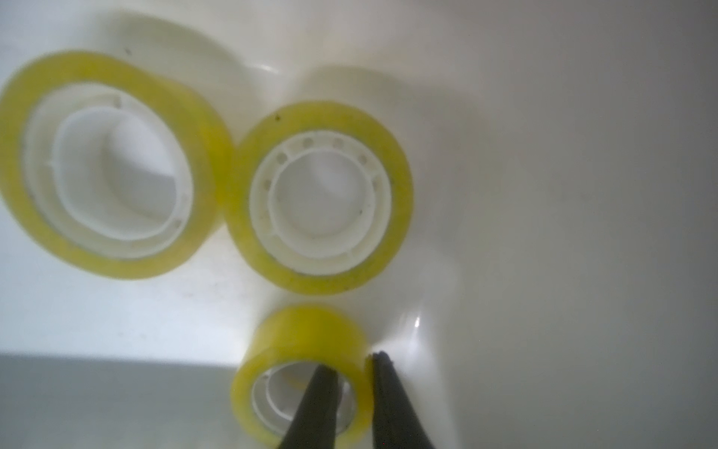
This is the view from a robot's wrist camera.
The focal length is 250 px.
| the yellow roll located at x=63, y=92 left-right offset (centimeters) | 5.9 to the left |
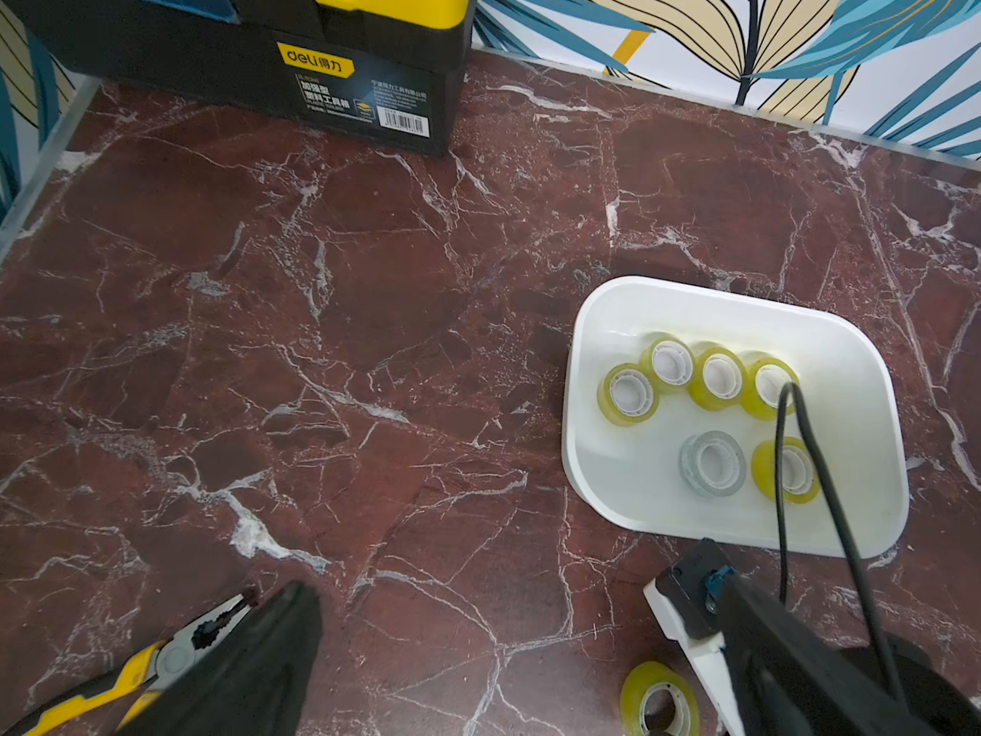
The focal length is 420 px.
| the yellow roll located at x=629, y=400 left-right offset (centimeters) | 9.0 to the right |
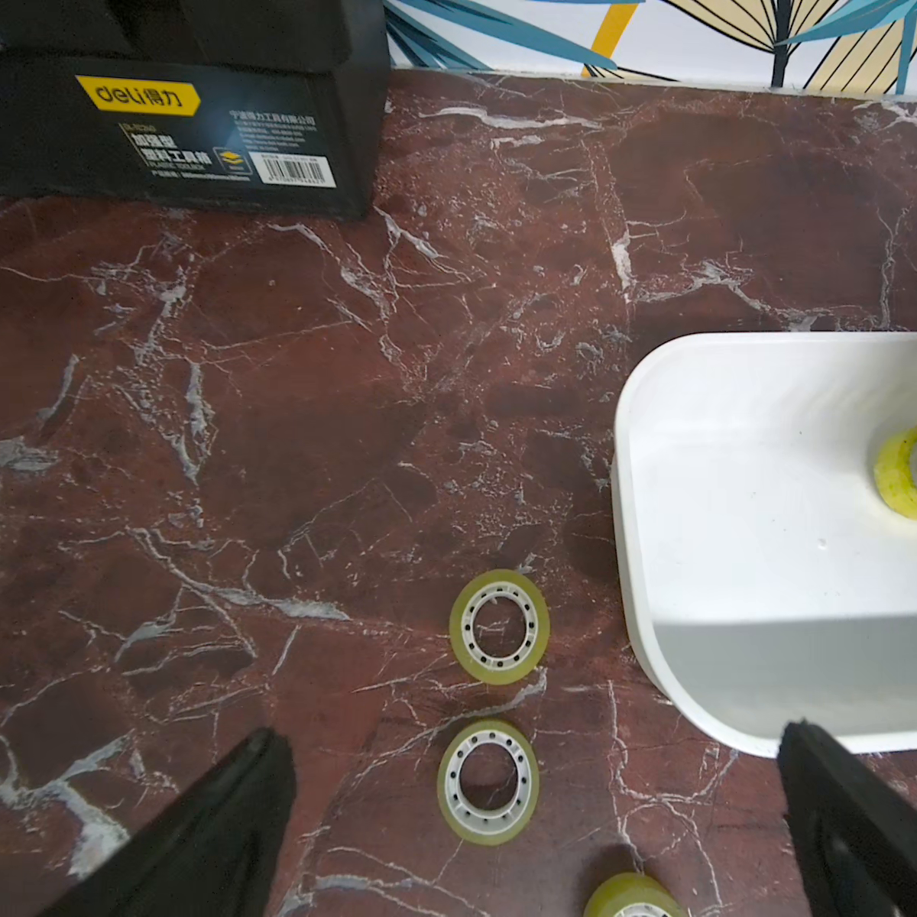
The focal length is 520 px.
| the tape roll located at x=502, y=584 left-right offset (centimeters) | 1.5 to the left |
